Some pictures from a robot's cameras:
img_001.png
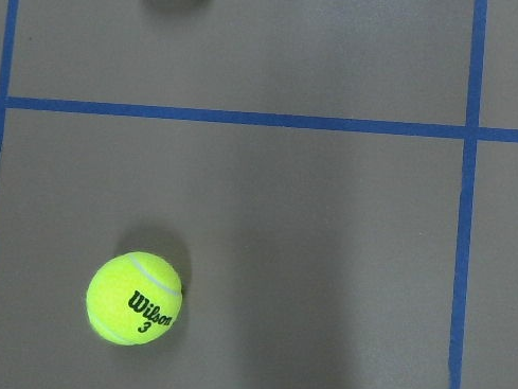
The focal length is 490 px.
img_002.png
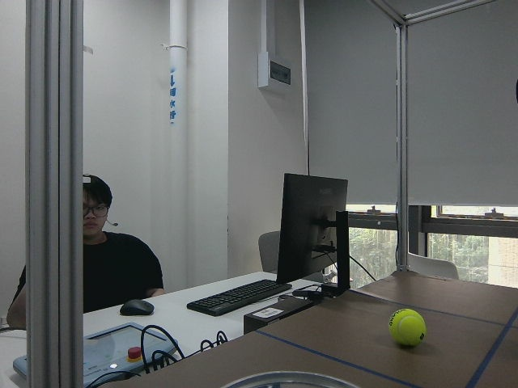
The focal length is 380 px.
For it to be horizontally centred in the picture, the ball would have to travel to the left.
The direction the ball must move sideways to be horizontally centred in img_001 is right.
